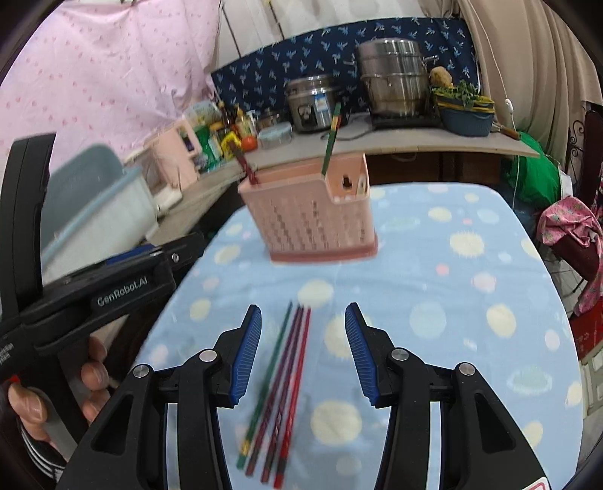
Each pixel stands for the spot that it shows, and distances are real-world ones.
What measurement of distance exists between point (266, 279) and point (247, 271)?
0.170ft

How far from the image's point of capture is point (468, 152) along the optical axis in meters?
0.617

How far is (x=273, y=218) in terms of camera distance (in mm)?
344

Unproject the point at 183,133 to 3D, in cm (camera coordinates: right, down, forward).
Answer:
(-43.9, -44.2, 69.6)

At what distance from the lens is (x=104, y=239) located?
376mm

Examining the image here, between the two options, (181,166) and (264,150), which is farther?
(264,150)

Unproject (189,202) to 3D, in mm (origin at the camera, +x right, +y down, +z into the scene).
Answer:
(-331, -147, 613)

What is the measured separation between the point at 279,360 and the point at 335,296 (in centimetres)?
11.4

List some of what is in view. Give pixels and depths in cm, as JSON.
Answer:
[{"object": "pink slotted utensil holder", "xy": [313, 219], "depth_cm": 32.5}]

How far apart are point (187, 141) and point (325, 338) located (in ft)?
2.733

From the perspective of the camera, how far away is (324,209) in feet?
1.019

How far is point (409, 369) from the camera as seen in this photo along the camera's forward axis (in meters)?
0.067

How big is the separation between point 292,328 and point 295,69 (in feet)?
4.029

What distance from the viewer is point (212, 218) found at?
766 mm

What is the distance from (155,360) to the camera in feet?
1.005

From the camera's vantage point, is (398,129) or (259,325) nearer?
(259,325)

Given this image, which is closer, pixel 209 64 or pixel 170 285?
pixel 170 285

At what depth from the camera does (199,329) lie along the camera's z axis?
337 millimetres
